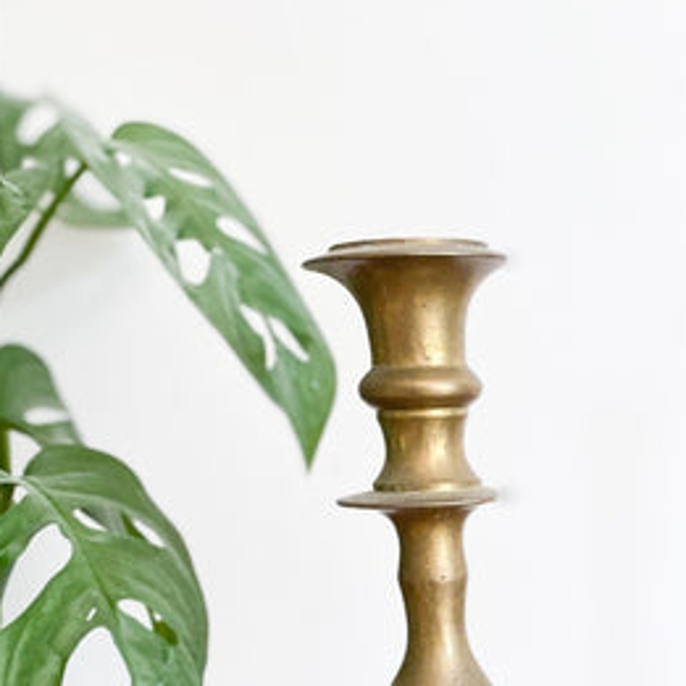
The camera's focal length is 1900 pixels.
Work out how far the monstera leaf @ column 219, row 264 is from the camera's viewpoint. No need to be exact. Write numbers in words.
Eighteen inches.
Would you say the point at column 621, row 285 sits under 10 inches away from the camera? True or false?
False.
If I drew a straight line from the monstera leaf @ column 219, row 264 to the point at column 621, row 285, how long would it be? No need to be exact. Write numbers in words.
Six inches.
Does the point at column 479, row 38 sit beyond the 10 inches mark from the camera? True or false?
True.
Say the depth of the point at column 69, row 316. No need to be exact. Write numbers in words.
Twenty-three inches.
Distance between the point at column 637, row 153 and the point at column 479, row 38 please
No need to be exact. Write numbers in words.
Two inches.
